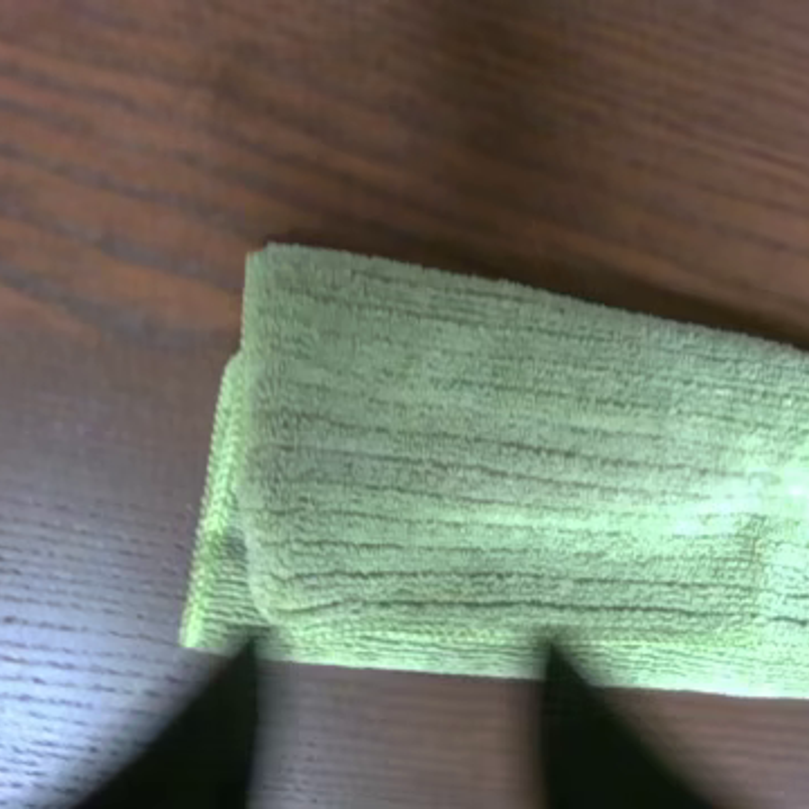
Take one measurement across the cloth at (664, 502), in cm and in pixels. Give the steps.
Actual size ≈ 10.9 cm
Edges: (642, 686), (687, 325)
Size in the image = √((687 − 642)² + (686 − 325)²) = 364 px
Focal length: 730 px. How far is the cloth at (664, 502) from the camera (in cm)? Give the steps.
Distance = focal length × actual size / size in the image = 730 × 10.9 / 364 = 21.9 cm
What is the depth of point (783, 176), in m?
0.23
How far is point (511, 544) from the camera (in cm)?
20.8
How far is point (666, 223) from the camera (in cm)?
21.9
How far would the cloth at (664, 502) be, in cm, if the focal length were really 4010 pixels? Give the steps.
Distance = focal length × actual size / size in the image = 4010 × 10.9 / 364 = 120.1 cm
